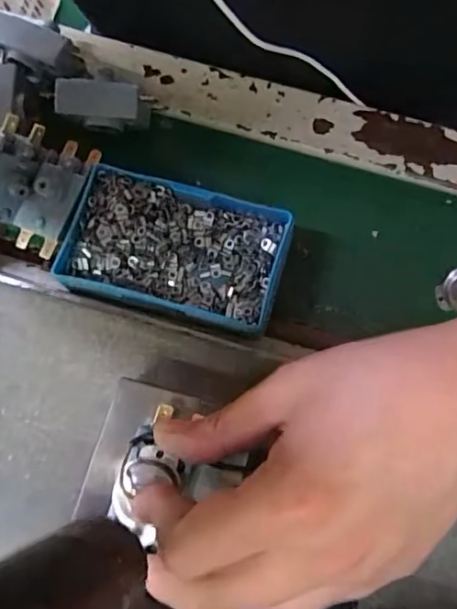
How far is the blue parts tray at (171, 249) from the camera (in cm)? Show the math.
Edges: (68, 222), (280, 275)
Physical size ≈ 12.1 cm
Size in the image = √((280 − 68)² + (275 − 222)²) = 219 px
Focal length ≈ 530 px
Distance = focal length × physical size ÷ size in the image = 530 × 12.1 ÷ 219 = 29.3 cm
